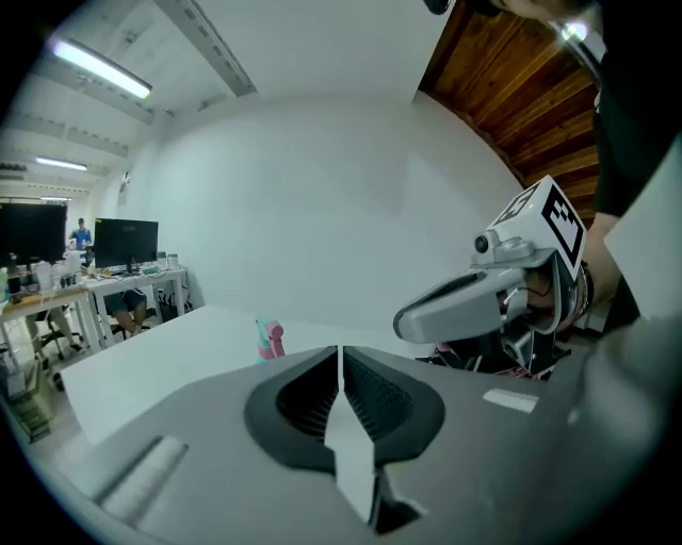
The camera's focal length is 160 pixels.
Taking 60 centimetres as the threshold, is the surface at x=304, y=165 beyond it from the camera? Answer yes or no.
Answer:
Yes
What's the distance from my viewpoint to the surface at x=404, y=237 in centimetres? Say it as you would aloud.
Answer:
One hundred eighteen centimetres
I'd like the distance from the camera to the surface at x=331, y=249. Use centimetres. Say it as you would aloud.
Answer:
One hundred twenty centimetres
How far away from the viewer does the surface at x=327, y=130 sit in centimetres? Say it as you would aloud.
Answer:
One hundred eight centimetres
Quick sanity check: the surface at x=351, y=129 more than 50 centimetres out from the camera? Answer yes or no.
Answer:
Yes
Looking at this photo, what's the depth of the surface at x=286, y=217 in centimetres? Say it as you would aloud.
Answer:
One hundred seventeen centimetres
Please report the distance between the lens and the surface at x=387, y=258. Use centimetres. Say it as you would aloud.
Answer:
One hundred twenty-one centimetres
